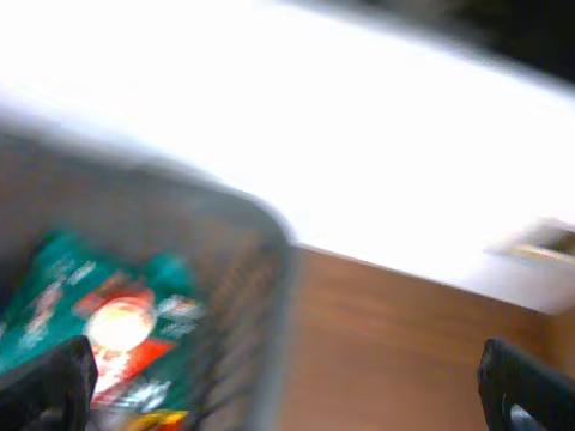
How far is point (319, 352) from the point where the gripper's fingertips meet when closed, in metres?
0.550

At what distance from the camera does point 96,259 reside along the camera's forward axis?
444 millimetres

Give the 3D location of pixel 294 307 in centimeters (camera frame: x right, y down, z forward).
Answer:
(0.6, 8.1, 34.2)

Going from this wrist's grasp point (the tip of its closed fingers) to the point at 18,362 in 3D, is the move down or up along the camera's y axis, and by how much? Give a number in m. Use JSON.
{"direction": "down", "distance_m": 0.100}

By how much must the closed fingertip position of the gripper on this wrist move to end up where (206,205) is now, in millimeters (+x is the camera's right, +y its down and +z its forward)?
(-81, -45, 294)

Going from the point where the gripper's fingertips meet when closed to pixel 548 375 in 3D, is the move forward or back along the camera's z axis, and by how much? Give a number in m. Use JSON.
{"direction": "back", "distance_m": 0.023}

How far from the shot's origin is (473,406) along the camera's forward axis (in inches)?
24.91

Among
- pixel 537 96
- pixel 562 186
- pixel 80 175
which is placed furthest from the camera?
pixel 562 186

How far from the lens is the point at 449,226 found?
62.1cm

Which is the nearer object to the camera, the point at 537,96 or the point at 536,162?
the point at 537,96

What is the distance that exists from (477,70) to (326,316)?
425 mm

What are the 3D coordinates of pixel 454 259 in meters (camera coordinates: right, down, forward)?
(0.296, 0.078, 0.687)

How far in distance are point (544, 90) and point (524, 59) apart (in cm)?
4.1

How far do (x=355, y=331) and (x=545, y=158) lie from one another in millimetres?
377

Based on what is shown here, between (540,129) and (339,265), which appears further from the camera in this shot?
(339,265)

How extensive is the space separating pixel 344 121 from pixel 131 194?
27.0 centimetres

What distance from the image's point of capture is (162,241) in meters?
0.451

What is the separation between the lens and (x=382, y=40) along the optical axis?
0.409 m

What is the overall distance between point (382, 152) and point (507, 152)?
6.06 inches

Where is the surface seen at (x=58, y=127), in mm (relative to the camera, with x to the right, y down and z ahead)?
(-350, -134, 589)

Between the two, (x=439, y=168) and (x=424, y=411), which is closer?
(x=439, y=168)

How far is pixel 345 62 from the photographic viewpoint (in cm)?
43.0

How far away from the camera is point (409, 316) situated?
0.695 metres

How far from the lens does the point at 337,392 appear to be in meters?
0.584

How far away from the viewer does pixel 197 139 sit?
560mm

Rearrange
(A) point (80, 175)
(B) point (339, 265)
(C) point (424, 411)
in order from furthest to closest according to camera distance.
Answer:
(B) point (339, 265)
(C) point (424, 411)
(A) point (80, 175)

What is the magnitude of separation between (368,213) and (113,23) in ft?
1.433
